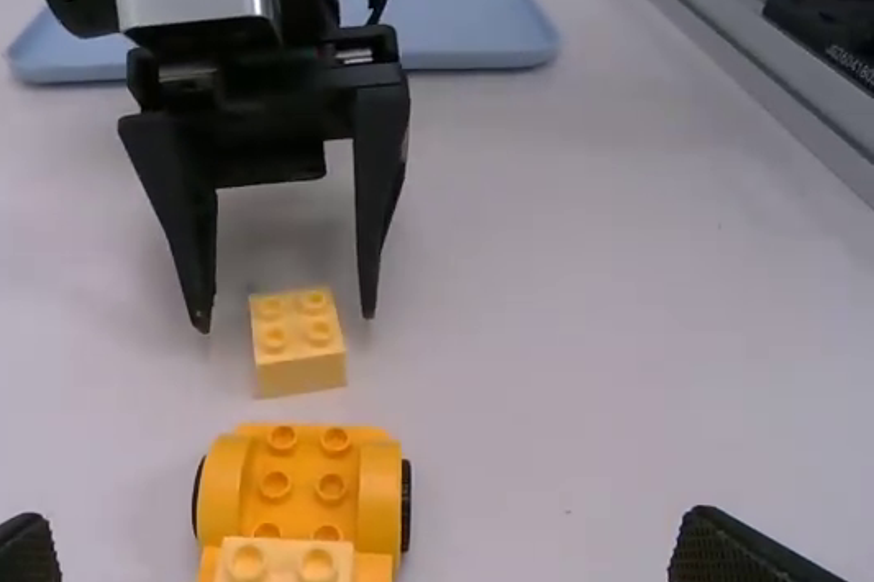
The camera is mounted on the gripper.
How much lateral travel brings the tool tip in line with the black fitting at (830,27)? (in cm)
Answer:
26.0 to the right
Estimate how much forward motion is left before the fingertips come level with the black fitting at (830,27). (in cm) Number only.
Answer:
31.8
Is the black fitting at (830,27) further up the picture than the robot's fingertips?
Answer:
yes
